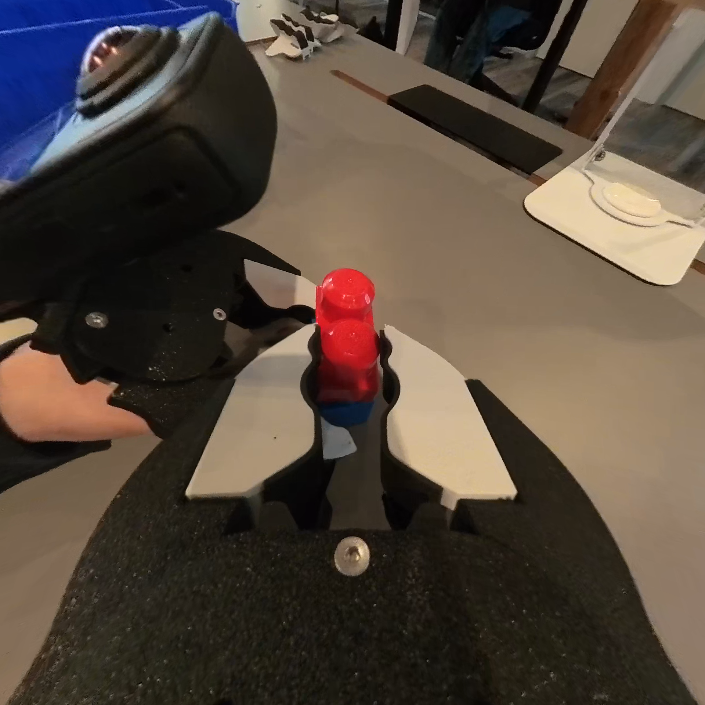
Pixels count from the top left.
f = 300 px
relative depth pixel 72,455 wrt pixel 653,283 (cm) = -12
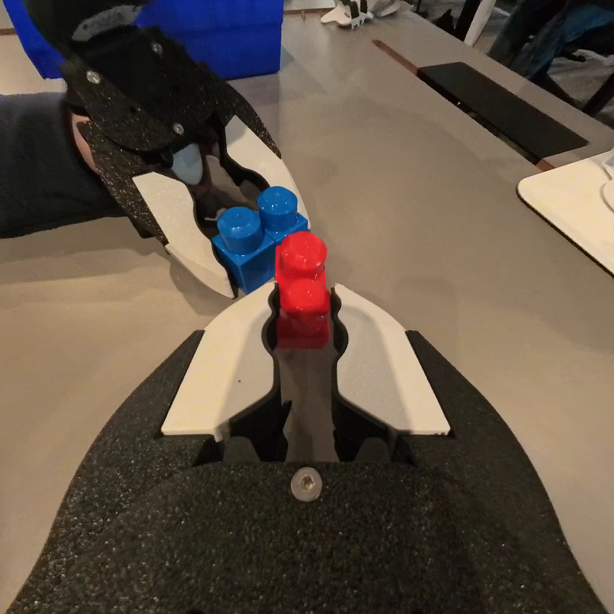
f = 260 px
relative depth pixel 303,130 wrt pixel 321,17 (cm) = -18
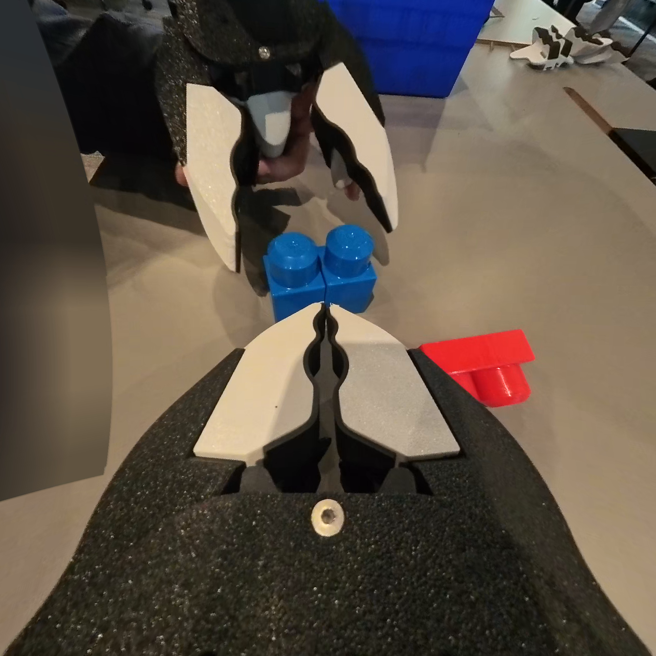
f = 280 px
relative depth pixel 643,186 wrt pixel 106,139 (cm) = 7
